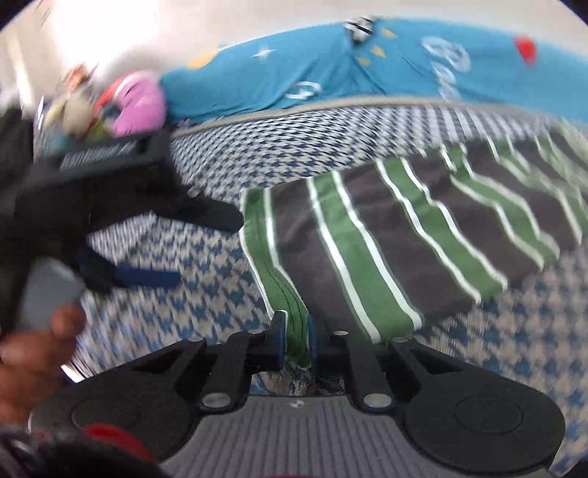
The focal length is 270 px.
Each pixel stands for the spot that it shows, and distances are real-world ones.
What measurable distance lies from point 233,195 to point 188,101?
437mm

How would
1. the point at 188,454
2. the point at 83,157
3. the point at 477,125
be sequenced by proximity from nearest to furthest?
the point at 188,454
the point at 83,157
the point at 477,125

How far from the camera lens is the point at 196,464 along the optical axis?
36mm

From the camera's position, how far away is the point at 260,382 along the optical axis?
159mm

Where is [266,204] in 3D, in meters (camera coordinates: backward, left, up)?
(-0.278, 0.031, 0.051)

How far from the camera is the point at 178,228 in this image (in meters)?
0.305

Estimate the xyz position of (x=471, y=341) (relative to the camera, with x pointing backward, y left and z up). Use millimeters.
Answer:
(-140, -109, -54)

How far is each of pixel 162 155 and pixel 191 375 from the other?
3.35 inches

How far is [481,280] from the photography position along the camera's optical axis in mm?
161

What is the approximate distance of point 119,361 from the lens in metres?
0.192

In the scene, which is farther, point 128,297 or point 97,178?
point 128,297

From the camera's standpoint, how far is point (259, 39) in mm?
455

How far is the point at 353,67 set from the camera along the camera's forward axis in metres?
0.413

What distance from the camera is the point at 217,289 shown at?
223 mm

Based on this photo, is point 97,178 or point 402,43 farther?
point 402,43

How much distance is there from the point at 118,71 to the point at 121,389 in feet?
3.450

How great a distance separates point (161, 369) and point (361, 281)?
5.58 inches
